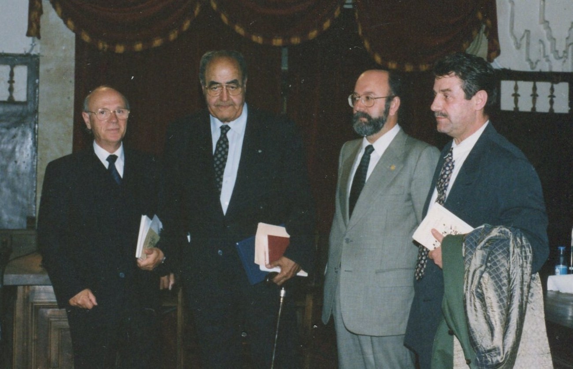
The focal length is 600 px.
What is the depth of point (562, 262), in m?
3.023
